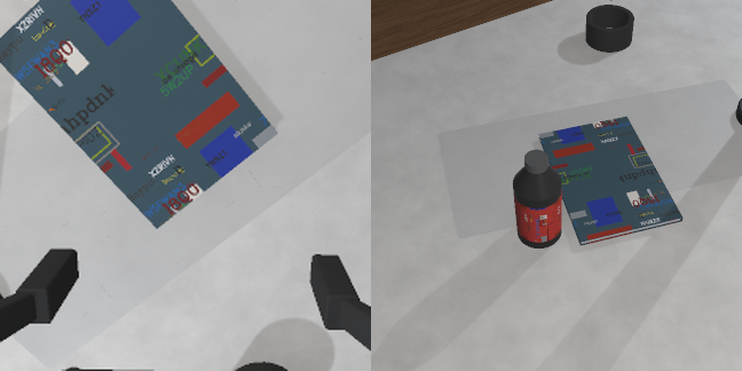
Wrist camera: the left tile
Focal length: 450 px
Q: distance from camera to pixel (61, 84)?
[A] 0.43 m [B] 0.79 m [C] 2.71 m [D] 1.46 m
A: A
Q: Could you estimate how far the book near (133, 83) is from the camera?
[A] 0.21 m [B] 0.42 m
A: B
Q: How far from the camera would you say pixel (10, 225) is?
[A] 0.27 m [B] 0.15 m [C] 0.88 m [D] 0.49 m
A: D
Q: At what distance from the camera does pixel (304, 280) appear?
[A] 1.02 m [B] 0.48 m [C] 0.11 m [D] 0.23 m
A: B
